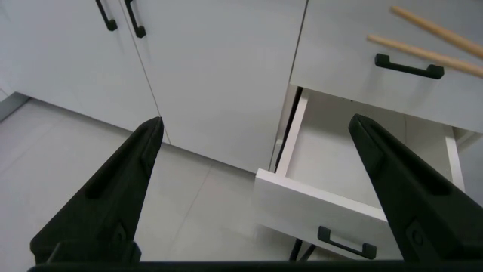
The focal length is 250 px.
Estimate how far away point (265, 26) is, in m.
0.439
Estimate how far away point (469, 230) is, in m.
0.067
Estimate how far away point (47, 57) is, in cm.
75.5
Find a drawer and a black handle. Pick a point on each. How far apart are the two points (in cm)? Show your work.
Drawer: pixel (318, 193), depth ≈ 38.0 cm
Black handle: pixel (433, 72), depth ≈ 38.7 cm
Gap across the image ≈ 26.9 cm
Depth gap = 38.7 − 38.0 = 0.7 cm
Total distance = √(gap across the image² + depth gap²) = √(26.9² + 0.7²) = 26.9 cm
